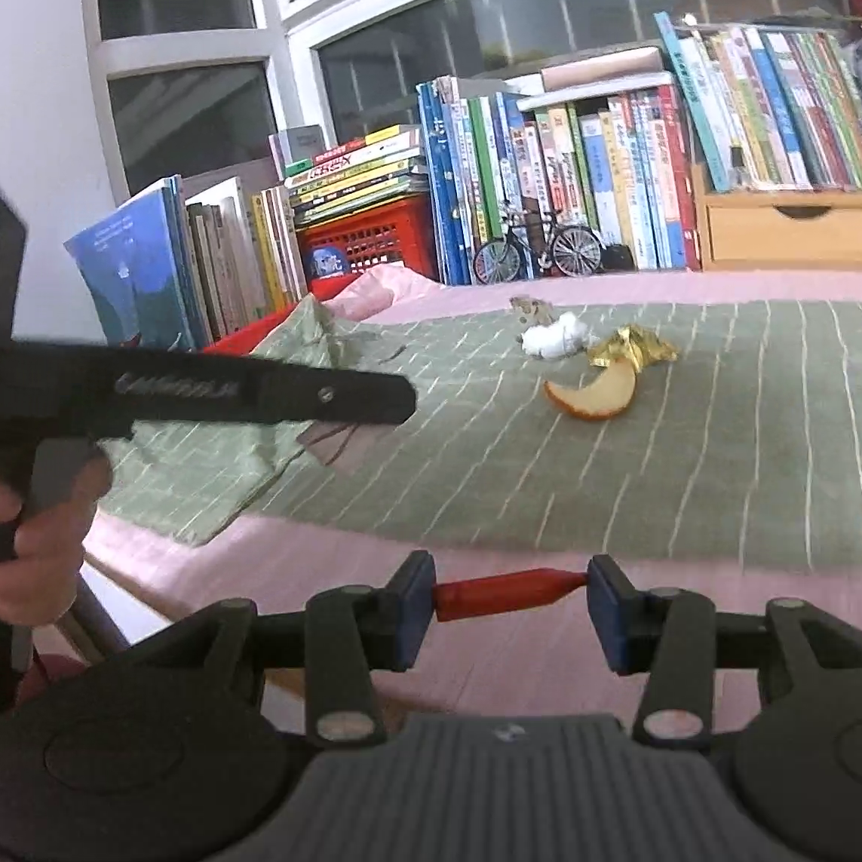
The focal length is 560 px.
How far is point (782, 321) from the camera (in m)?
0.42
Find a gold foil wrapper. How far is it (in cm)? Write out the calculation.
Pixel: (632, 342)
Opposite edges: (589, 362), (661, 339)
Size in the image = √((661 - 589)² + (362 - 339)²) = 76 px
True size ≈ 5.3 cm
Depth = focal length × true size / size in the image = 560 × 5.3 / 76 = 39.1 cm
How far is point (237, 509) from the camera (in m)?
0.32
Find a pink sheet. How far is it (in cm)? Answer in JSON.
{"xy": [532, 675], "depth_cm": 18.4}
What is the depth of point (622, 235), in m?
0.70
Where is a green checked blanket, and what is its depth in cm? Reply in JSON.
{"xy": [804, 437], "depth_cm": 27.0}
